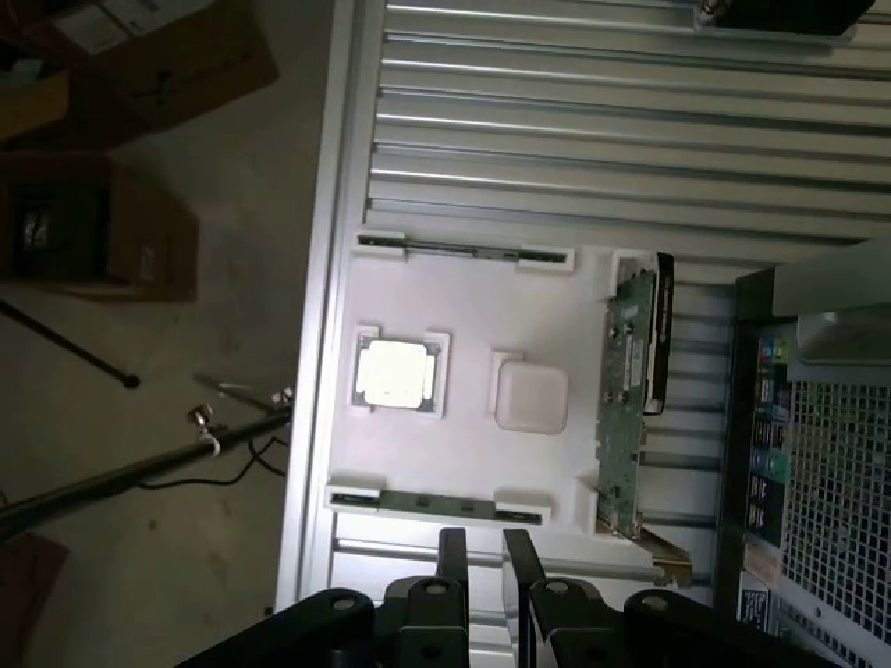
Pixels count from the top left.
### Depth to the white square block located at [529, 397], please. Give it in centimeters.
Estimated at 22.8 cm.

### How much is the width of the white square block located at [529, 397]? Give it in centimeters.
My estimate is 2.9 cm.

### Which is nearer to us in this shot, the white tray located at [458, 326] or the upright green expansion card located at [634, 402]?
Pretty sure it's the upright green expansion card.

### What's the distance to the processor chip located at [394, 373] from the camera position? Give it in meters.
0.359 m from the camera.

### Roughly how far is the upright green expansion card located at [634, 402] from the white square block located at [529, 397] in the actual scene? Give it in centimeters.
roughly 10.3 cm

